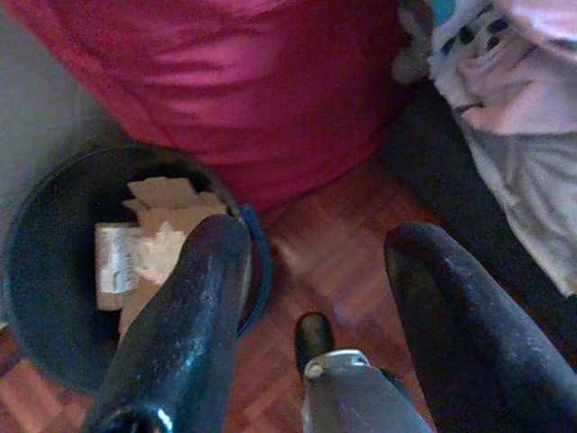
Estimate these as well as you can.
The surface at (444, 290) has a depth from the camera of 7 cm.
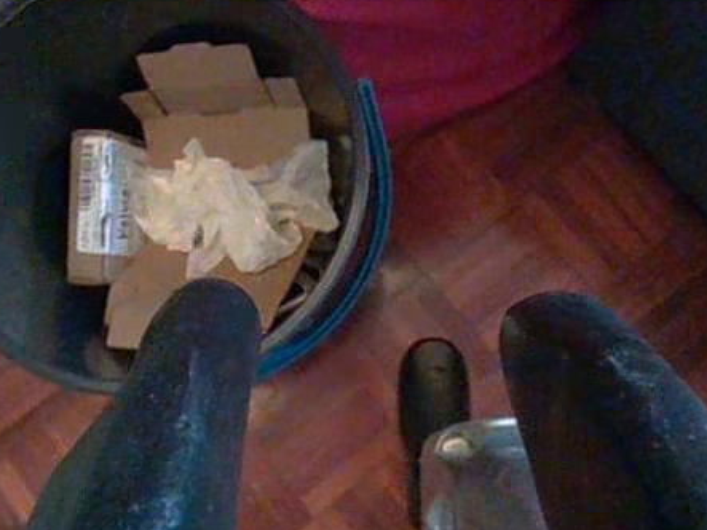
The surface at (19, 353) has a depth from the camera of 39 cm.
